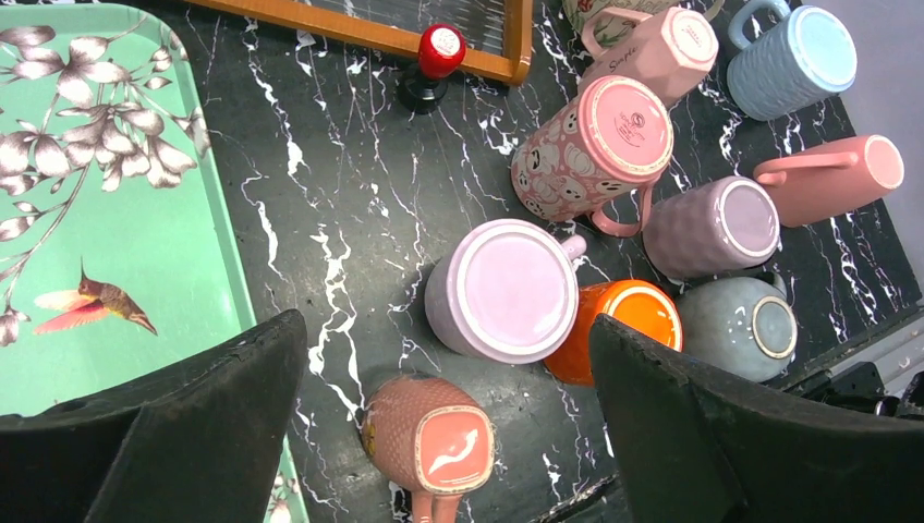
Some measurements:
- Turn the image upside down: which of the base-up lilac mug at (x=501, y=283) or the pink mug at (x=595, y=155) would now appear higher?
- the base-up lilac mug
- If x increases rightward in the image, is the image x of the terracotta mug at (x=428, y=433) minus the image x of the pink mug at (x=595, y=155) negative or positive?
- negative
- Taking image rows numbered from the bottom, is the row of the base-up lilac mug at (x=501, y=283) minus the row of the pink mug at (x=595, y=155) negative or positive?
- negative
